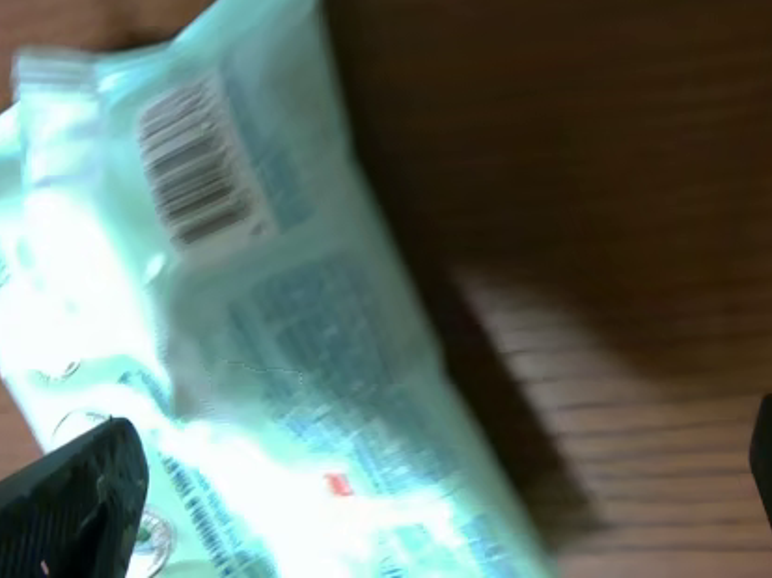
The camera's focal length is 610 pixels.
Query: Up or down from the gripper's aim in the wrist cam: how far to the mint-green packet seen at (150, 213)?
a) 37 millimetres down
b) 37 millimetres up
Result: b) 37 millimetres up
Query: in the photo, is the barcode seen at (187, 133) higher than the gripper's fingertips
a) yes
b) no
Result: a) yes
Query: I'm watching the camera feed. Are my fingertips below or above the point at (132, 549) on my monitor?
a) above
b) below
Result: a) above
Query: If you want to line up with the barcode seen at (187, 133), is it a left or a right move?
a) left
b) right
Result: a) left
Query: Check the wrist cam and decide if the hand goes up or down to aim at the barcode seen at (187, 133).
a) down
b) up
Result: b) up
